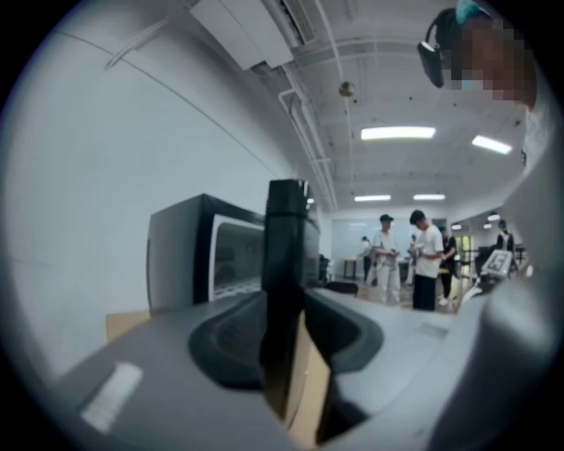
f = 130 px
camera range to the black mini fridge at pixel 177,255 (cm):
16
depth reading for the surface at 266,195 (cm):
163
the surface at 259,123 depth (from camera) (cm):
149
